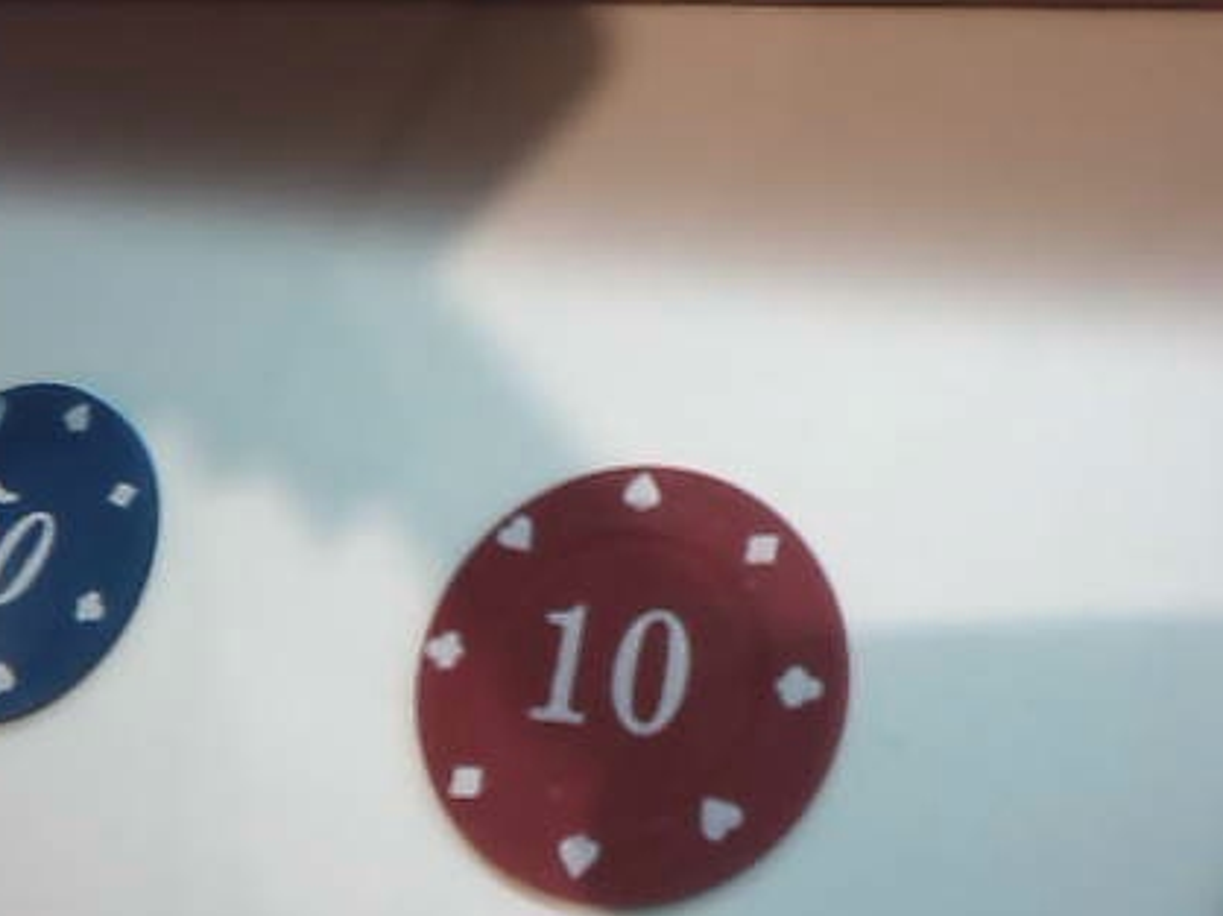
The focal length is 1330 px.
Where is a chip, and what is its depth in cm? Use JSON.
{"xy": [633, 651], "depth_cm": 11.5}
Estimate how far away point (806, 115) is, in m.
0.125
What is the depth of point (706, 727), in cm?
11.1
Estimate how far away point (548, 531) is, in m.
0.122
